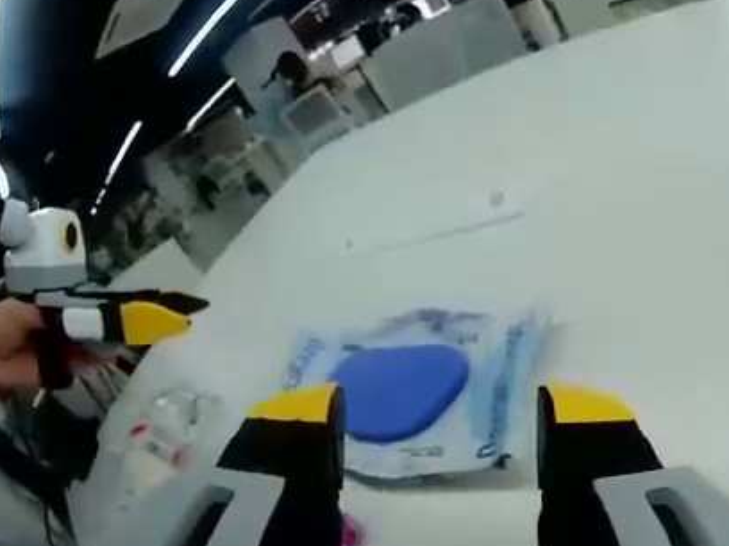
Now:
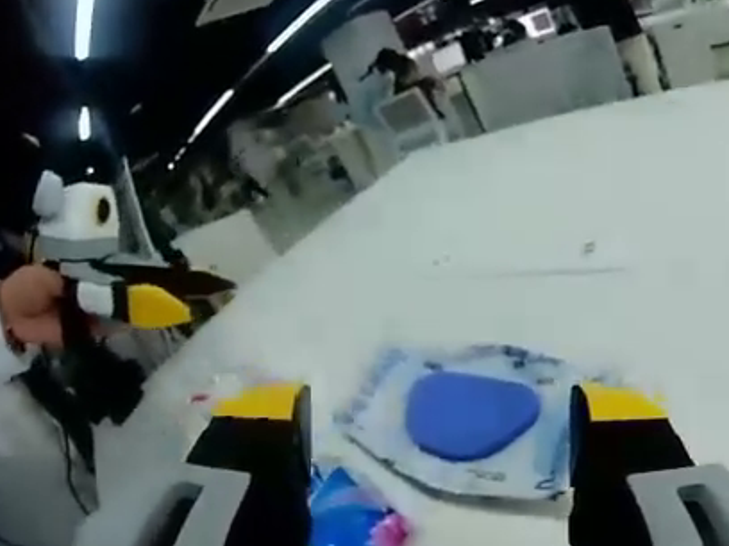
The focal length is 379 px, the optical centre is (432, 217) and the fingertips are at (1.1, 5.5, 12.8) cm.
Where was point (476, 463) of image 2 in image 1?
[409, 440]
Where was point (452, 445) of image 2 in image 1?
[383, 426]
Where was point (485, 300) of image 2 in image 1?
[398, 270]
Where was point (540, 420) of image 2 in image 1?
[470, 381]
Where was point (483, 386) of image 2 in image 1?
[406, 357]
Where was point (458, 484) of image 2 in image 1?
[393, 467]
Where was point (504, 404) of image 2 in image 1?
[430, 371]
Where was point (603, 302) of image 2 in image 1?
[517, 247]
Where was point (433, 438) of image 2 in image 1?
[362, 422]
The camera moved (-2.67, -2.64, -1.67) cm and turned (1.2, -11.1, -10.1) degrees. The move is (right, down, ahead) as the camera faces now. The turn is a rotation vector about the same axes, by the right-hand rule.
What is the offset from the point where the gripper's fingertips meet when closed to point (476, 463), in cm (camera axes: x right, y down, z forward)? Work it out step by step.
Same point in image 1: (409, 440)
Lens distortion: too large to triangulate
Depth ≈ 20.7 cm
Right of the camera ≈ 2.8 cm
Down from the camera ≈ 16.0 cm
Offset = (right, down, depth) − fingertips = (2.8, 16.0, 20.7) − (1.1, 5.5, 12.8) = (1.7, 10.5, 7.9) cm
Between the fingers? no
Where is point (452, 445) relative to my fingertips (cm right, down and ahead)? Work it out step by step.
Same point in image 1: (383, 426)
Lens distortion: too large to triangulate
Depth ≈ 22.3 cm
Right of the camera ≈ 1.4 cm
Down from the camera ≈ 15.5 cm
Offset = (right, down, depth) − fingertips = (1.4, 15.5, 22.3) − (1.1, 5.5, 12.8) = (0.3, 10.0, 9.5) cm
Between the fingers? no
